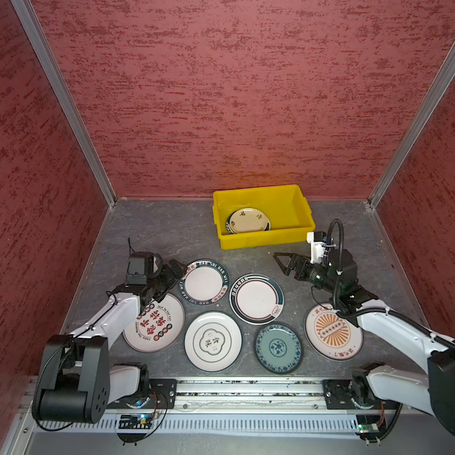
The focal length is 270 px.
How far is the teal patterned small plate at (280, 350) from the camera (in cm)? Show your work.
Edge pixels: (262, 367), (297, 332)
Physical size ≈ 15.0 cm
Size in the image = √((297 − 262)² + (367 − 332)²) = 49 px
Depth = focal length × physical size / size in the image = 270 × 15.0 / 49 = 82.7 cm
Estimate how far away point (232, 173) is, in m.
1.168
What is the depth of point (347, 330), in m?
0.870
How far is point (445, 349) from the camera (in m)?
0.450
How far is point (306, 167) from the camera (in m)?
1.148
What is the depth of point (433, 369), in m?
0.438
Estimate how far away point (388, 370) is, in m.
0.624
